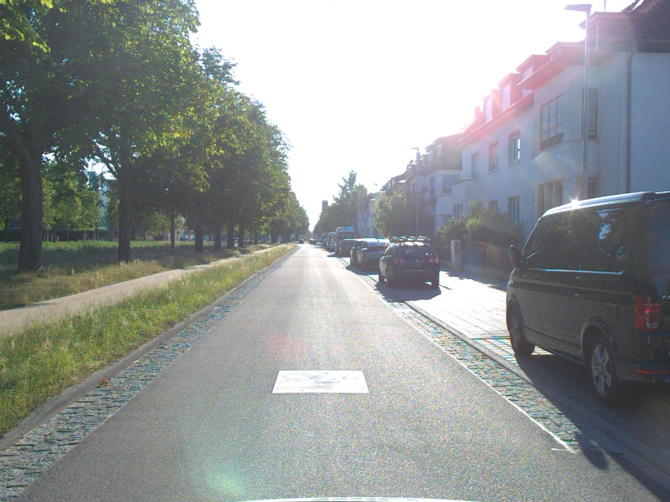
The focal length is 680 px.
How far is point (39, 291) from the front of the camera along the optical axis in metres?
15.9

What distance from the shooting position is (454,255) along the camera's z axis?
103 feet

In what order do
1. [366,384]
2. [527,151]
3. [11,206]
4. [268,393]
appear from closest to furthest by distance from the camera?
[268,393] < [366,384] < [527,151] < [11,206]

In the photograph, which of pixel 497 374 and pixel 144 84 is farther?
pixel 144 84

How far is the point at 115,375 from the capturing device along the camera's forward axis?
7.89 meters

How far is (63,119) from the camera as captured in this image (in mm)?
18912

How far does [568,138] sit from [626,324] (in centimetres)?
1917

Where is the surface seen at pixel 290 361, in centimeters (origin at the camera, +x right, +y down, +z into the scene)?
(-58, 137, 881)

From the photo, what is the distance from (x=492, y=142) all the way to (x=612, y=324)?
32.7 meters

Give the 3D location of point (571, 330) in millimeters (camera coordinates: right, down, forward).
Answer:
(2603, 830, 7460)

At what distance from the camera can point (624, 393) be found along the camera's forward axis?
6.34 m

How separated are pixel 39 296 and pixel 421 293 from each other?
1055 centimetres

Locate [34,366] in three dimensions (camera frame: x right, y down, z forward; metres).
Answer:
(-3.48, 1.27, 7.80)

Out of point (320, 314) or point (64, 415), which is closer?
point (64, 415)

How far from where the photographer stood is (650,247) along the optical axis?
5.88 metres

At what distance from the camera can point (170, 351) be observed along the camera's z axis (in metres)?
9.92

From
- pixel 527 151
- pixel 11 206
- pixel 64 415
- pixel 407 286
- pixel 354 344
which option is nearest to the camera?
pixel 64 415

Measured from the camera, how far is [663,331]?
5.82 m

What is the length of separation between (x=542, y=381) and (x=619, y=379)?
144 centimetres

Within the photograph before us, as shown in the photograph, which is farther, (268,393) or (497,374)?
(497,374)

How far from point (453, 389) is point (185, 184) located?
3307 centimetres

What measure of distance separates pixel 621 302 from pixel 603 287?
1.41ft

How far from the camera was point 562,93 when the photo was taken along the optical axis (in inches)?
961
